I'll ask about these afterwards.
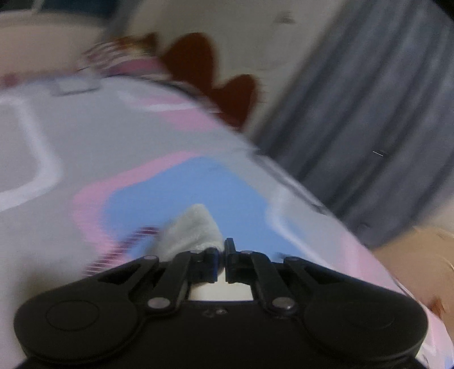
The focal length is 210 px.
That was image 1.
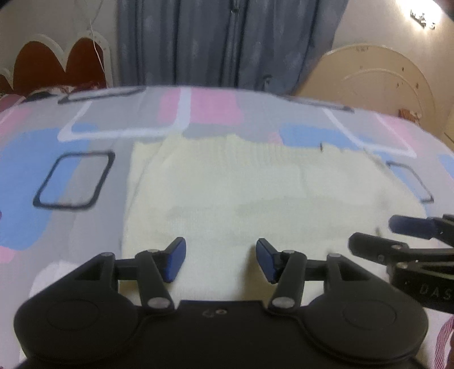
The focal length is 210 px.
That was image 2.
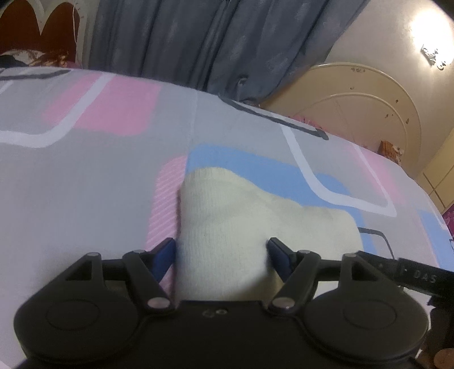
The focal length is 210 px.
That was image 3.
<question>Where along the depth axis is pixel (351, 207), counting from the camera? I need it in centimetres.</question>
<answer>about 25 centimetres</answer>
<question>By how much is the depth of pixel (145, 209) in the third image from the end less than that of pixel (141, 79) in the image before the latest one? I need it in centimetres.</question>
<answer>86 centimetres</answer>
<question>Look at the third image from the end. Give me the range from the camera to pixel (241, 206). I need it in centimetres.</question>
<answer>about 35 centimetres</answer>
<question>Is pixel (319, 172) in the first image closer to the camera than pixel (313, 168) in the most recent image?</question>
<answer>no</answer>
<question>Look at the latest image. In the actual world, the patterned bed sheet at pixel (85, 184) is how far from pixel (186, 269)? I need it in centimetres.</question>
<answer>about 11 centimetres</answer>
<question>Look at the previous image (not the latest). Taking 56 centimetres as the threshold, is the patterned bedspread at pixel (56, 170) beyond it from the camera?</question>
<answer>no</answer>
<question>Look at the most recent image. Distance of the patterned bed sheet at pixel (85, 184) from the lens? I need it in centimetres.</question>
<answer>about 15 centimetres</answer>
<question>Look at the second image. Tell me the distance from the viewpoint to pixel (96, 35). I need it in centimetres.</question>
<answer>about 88 centimetres</answer>
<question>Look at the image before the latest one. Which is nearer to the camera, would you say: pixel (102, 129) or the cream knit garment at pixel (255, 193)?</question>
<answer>the cream knit garment at pixel (255, 193)</answer>
